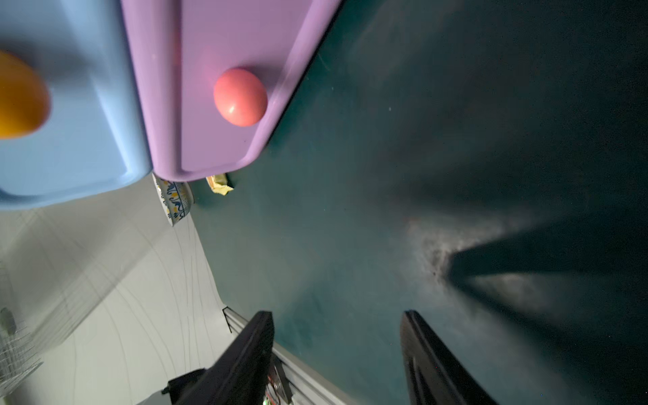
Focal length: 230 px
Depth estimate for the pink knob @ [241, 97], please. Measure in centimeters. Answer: Approximately 10.0 cm.
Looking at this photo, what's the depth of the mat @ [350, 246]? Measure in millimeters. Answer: Roughly 143 mm.
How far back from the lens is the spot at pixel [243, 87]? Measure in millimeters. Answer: 99 mm from the camera.
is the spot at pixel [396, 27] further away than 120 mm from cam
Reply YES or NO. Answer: NO
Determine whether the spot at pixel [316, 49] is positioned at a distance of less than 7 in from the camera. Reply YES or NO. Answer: YES
